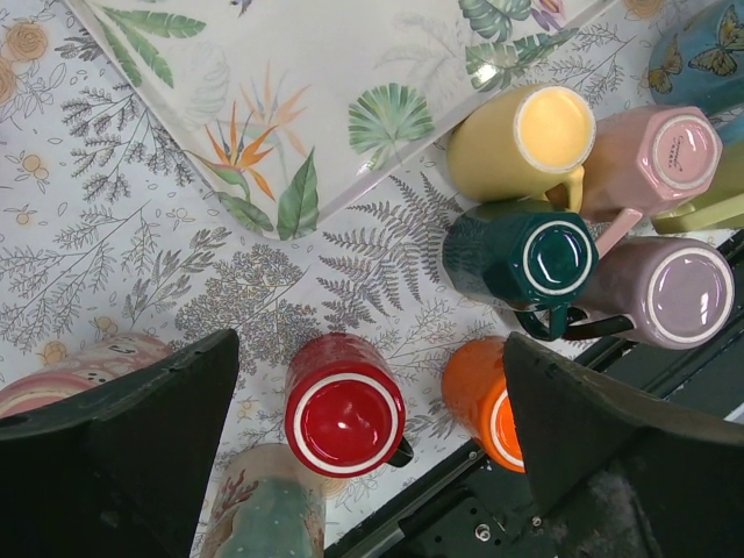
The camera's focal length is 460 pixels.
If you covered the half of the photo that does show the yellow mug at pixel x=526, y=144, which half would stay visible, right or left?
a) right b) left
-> b)
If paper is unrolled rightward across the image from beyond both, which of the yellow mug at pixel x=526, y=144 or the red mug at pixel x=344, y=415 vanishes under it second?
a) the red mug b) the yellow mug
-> b)
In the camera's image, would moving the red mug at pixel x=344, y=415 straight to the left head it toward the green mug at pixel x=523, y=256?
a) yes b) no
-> b)
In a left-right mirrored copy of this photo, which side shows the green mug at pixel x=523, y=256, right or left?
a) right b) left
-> b)
